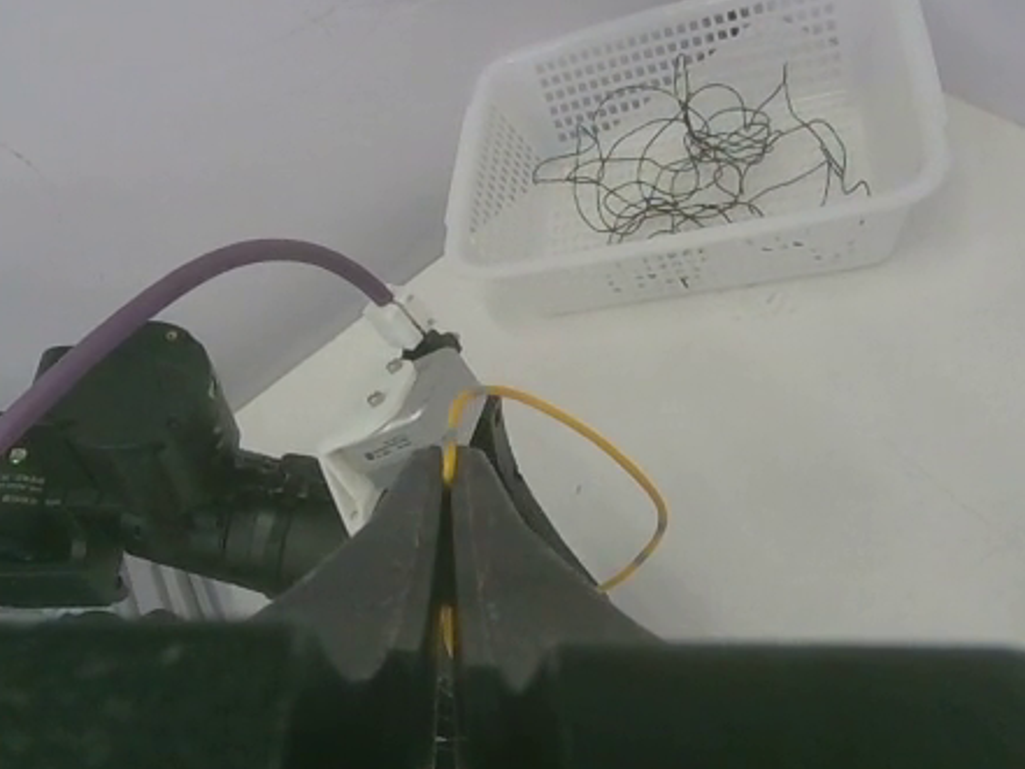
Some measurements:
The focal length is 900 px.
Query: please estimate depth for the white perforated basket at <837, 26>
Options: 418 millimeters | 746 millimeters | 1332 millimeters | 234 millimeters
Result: 746 millimeters
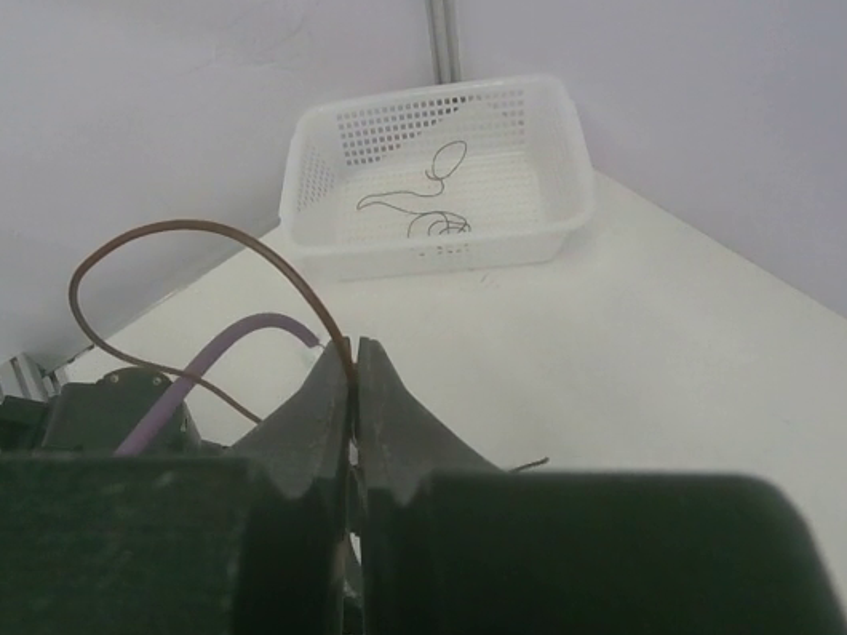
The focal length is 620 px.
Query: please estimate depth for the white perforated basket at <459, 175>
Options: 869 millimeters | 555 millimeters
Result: 869 millimeters
